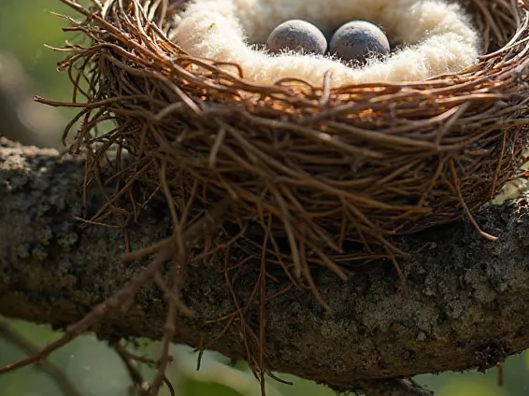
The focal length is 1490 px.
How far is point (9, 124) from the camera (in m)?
0.66
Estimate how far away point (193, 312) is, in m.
0.42
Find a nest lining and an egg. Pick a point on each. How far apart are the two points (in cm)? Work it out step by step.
Nest lining: pixel (328, 8), depth ≈ 51.8 cm
Egg: pixel (296, 39), depth ≈ 47.8 cm
Gap across the image ≈ 1.4 cm
Depth gap = 51.8 - 47.8 = 4.0 cm
Total distance = √(gap across the image² + depth gap²) = √(1.4² + 4.0²) = 4.2 cm
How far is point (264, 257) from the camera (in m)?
0.41
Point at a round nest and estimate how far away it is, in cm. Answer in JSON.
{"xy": [302, 129], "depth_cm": 40.3}
